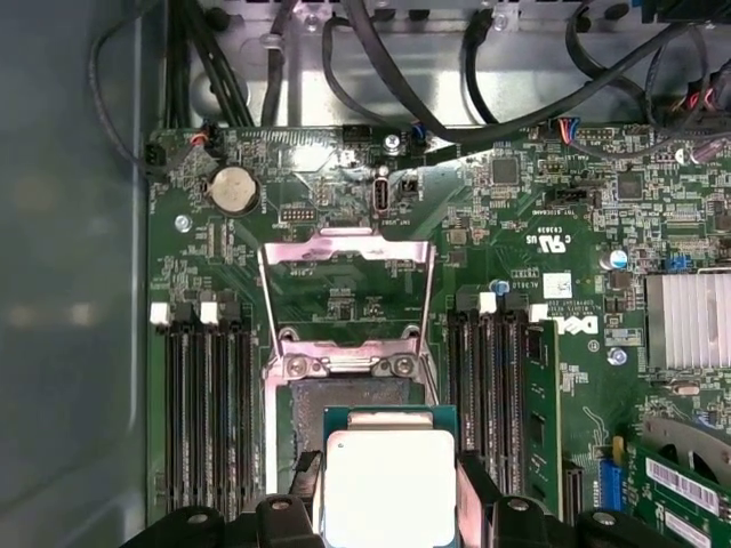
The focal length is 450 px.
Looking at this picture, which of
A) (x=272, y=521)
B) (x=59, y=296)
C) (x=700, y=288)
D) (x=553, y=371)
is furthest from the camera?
(x=700, y=288)

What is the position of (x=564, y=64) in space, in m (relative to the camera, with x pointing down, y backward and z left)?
(-0.108, -0.225, -0.101)

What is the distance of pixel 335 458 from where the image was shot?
149mm

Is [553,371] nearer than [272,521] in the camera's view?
No

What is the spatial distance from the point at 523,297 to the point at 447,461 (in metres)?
0.089

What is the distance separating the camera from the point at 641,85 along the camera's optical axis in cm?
21.3

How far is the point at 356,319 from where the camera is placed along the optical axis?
0.670 ft

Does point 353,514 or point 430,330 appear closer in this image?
point 353,514

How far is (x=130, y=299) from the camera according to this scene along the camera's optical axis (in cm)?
19.3

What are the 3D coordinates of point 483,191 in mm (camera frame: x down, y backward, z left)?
(-41, -208, -55)

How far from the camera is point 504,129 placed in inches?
7.86

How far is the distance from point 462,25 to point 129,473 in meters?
0.257

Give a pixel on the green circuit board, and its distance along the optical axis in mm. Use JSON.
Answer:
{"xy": [514, 227], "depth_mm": 207}

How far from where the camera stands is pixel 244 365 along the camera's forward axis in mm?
198

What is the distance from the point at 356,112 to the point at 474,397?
14.6cm

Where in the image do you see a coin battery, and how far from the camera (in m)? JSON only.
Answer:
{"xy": [237, 191], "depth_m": 0.200}

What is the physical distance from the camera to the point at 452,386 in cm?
20.0

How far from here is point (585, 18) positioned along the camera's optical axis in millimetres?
226

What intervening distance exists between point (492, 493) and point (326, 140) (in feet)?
0.519
